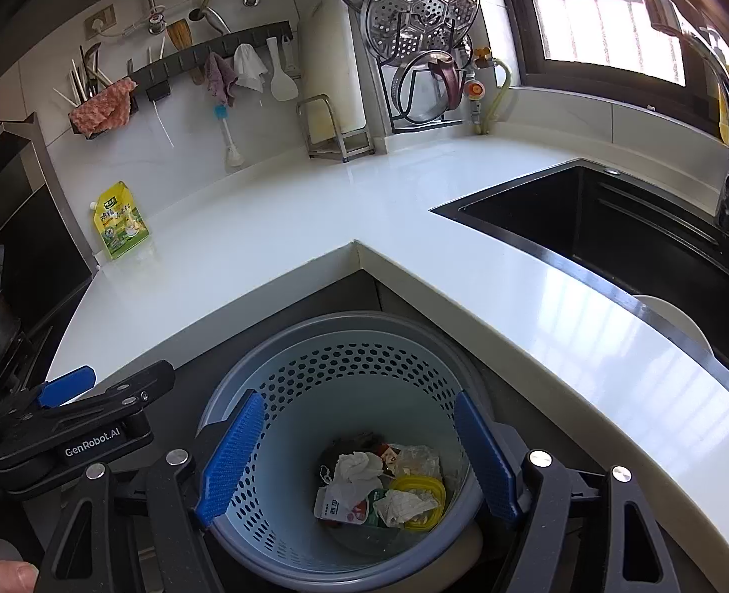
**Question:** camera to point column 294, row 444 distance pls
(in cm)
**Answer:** 37.5

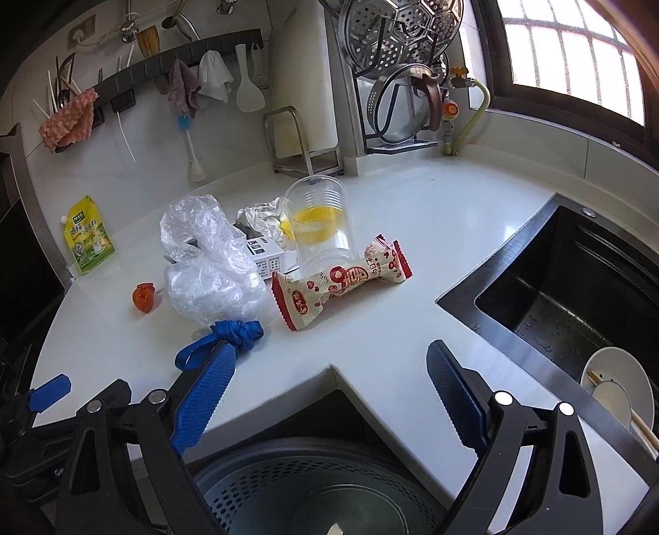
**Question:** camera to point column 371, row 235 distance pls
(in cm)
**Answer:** 29.1

